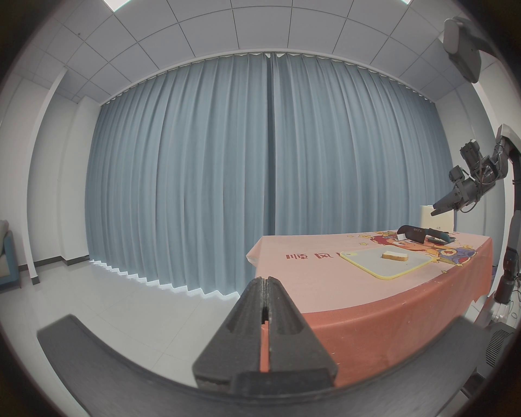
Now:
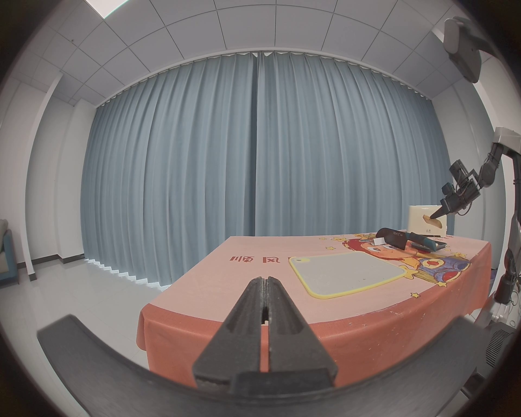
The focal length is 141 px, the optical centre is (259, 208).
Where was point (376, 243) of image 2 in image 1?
[399, 238]
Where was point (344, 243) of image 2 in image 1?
[372, 239]
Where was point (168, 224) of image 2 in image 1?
[183, 224]
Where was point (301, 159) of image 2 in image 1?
[318, 161]
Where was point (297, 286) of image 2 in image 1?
[363, 273]
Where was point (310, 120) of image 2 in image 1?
[325, 122]
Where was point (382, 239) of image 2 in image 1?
[403, 235]
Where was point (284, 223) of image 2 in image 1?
[302, 223]
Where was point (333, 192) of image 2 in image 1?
[347, 192]
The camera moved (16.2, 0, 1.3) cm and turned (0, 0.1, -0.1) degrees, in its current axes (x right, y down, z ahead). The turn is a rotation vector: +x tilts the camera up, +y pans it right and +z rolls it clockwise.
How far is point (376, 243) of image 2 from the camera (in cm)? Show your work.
Match in image 1: (399, 238)
Lens distortion: too large to triangulate
Estimated depth ≈ 44.2 cm
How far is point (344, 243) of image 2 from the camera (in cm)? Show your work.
Match in image 1: (372, 239)
Lens distortion: too large to triangulate
Estimated depth ≈ 52.4 cm
